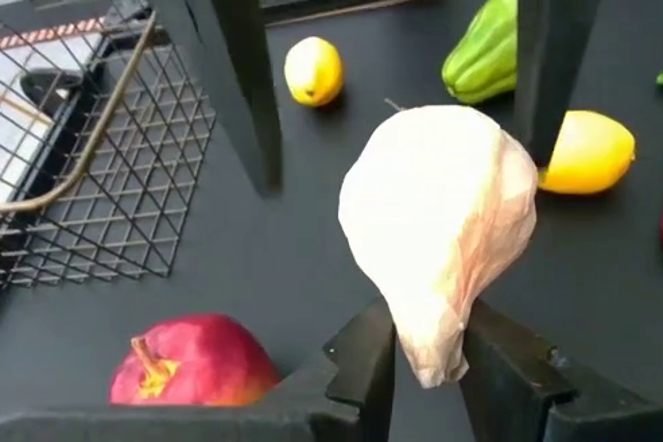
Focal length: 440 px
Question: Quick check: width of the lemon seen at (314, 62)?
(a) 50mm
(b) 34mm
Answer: (a) 50mm

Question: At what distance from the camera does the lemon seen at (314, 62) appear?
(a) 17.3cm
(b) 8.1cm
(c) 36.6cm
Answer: (c) 36.6cm

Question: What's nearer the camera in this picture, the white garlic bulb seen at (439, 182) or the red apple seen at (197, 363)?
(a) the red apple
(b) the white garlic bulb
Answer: (b) the white garlic bulb

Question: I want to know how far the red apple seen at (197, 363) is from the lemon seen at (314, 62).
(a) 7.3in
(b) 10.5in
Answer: (b) 10.5in

